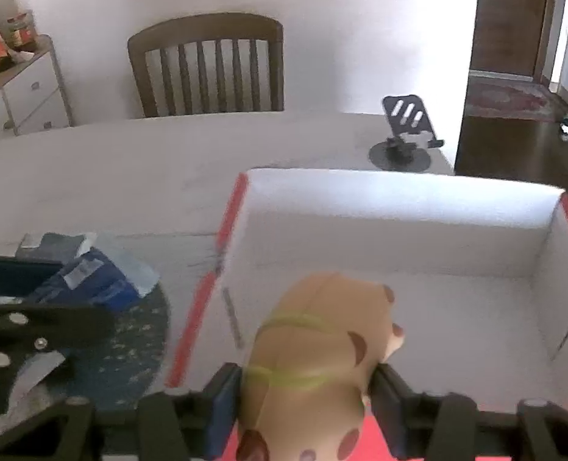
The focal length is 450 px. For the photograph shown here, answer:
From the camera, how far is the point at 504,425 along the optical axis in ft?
0.251

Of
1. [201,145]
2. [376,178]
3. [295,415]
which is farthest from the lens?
[201,145]

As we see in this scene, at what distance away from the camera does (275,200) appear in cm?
37.1

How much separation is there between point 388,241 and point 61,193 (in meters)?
0.398

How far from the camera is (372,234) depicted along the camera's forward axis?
37.6 cm

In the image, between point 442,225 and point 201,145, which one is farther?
point 201,145

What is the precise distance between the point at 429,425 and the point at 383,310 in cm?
4.1

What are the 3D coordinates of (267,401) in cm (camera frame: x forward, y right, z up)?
(11.1, -0.4, -4.3)

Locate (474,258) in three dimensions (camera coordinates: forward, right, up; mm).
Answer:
(362, 161, -22)

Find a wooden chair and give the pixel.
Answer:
[209,27]

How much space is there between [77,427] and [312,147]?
47.6 centimetres

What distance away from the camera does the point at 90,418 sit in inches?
2.97

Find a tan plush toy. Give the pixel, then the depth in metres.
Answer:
(320, 357), 0.113 metres

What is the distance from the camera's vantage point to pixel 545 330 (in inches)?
12.45

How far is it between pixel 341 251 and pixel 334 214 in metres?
0.038

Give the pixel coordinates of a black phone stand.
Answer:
(405,137)

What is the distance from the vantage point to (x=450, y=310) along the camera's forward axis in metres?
0.347

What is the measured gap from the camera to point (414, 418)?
0.301ft

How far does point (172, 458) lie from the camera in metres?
0.066

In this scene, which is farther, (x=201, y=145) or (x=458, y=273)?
(x=201, y=145)

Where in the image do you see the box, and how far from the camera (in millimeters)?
(405, 204), 355 millimeters
